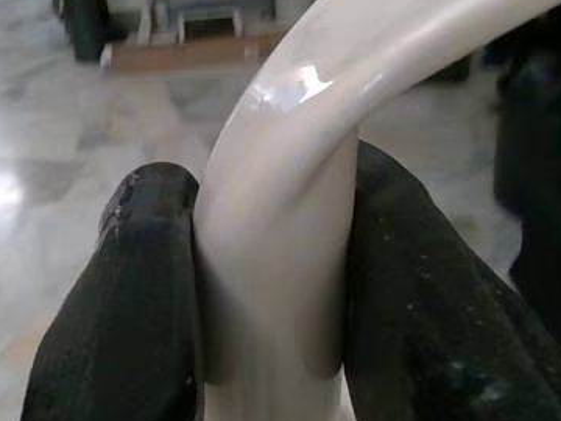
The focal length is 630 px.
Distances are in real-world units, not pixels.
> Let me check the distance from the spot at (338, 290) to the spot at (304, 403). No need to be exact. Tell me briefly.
Around 2 centimetres, point to point.
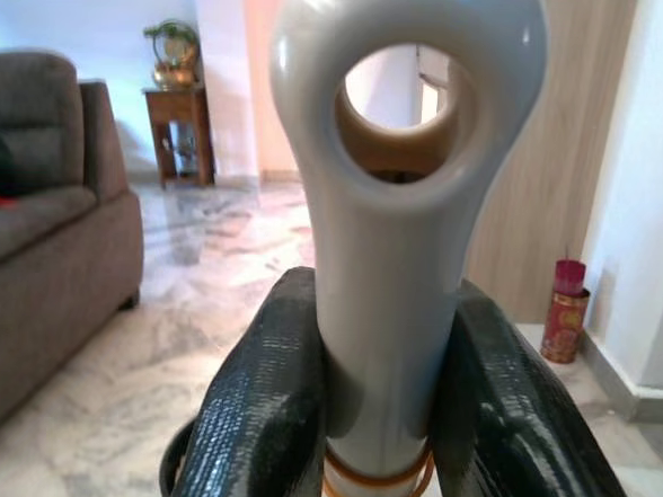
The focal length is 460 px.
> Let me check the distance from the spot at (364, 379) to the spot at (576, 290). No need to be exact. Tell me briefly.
Around 127 centimetres, point to point.
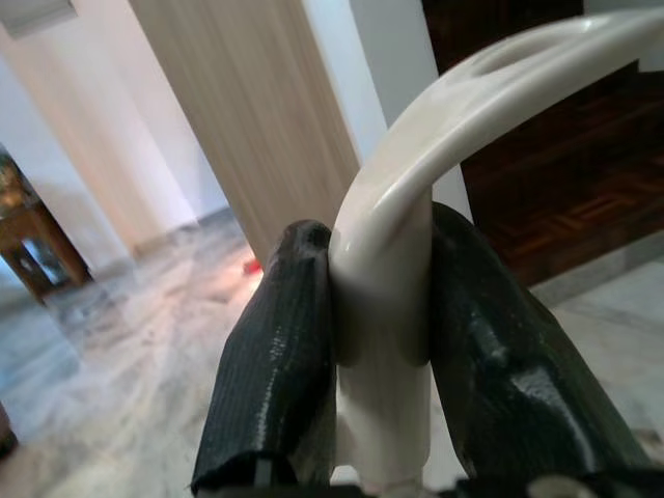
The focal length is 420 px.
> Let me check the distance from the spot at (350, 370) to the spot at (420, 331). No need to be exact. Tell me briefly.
Around 2 centimetres, point to point.
